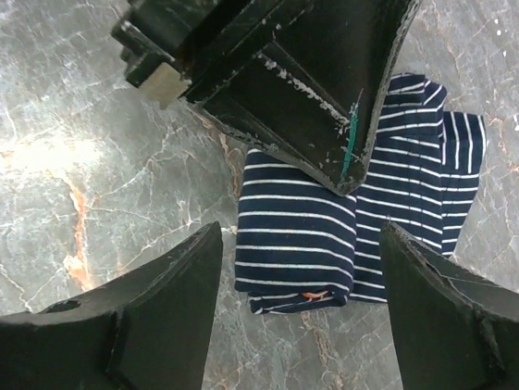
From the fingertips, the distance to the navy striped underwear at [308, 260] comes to 1.2 cm.
